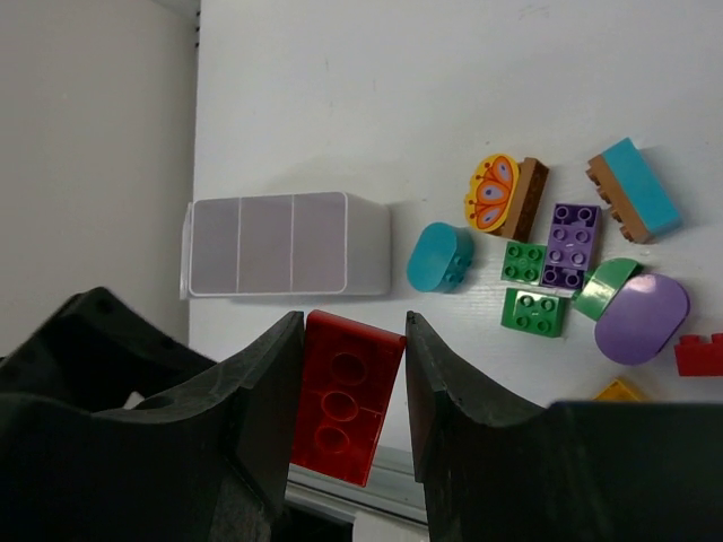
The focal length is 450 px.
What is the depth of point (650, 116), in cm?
31.3
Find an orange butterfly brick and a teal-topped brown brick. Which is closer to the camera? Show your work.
Orange butterfly brick: pixel (505, 195), depth: about 34.4 cm
Teal-topped brown brick: pixel (633, 190), depth: about 28.9 cm
Comparison: 28.9 < 34.4
Closer: teal-topped brown brick
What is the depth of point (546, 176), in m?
0.354
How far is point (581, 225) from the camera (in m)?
0.320
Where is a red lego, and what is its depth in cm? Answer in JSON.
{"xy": [345, 395], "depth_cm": 14.6}
